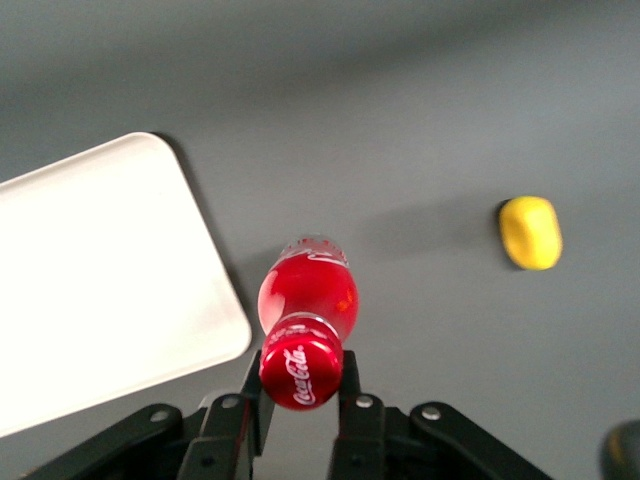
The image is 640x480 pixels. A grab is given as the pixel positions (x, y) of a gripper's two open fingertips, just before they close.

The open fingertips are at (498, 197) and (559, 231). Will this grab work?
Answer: Yes

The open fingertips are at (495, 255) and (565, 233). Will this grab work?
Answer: Yes

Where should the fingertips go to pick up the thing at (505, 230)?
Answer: [[499, 260], [553, 195]]

